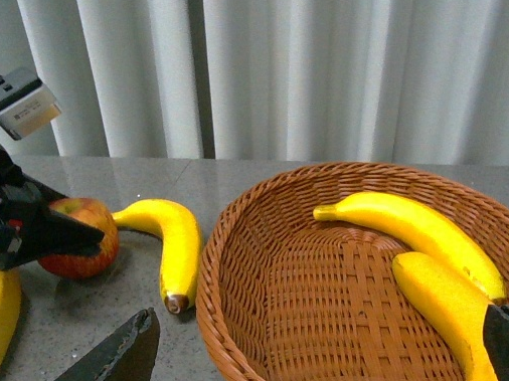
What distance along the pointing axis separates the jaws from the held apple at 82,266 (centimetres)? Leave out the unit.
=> 19.9
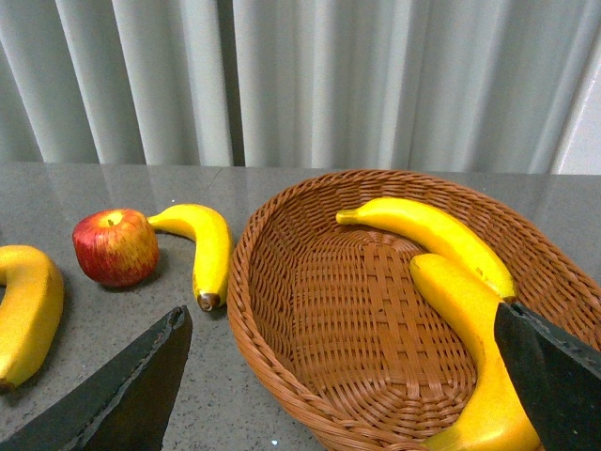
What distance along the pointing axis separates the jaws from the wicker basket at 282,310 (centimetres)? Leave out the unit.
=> 15.6
